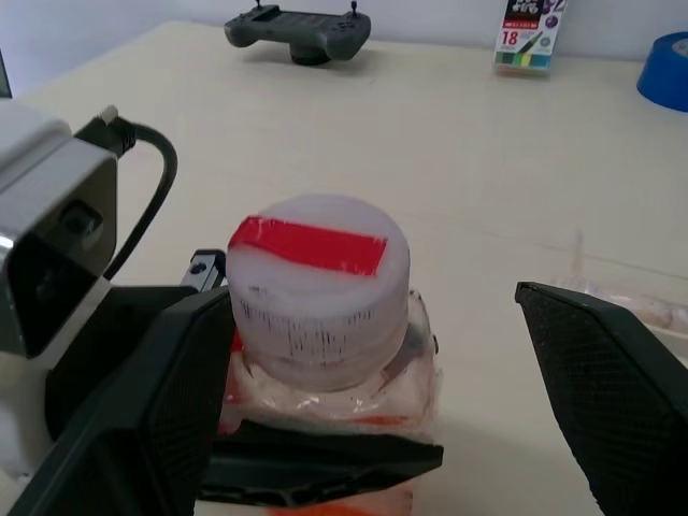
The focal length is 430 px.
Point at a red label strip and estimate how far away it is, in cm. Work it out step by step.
Location: (320, 247)
Opposite edges: (235, 232), (380, 258)
Span in pixels = sqrt((380 - 235)^2 + (258 - 232)^2) = 147 px
Real span: about 3.2 cm
Distance from the camera = focal length * real span / span in pixels = 430 * 3.2 / 147 = 9.4 cm
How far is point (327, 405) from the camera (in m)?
0.092
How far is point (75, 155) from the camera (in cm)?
9.6
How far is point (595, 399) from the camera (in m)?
0.072
